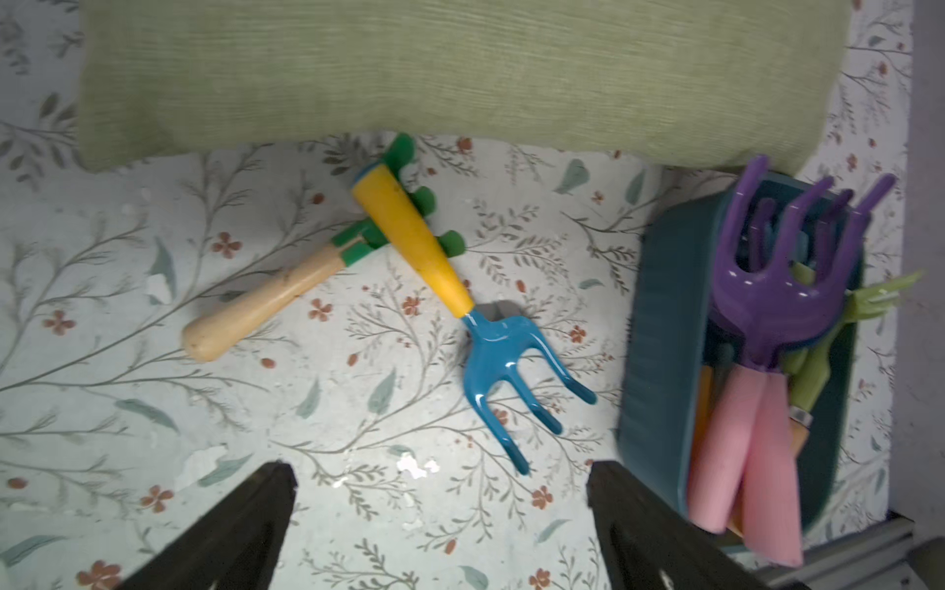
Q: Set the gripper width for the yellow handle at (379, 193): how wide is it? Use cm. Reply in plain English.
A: In reality, the yellow handle at (379, 193) is 2.2cm wide.
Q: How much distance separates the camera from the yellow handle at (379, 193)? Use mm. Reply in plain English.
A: The depth of the yellow handle at (379, 193) is 193mm.
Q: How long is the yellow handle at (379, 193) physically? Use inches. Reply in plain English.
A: From one end to the other, the yellow handle at (379, 193) is roughly 4.0in.
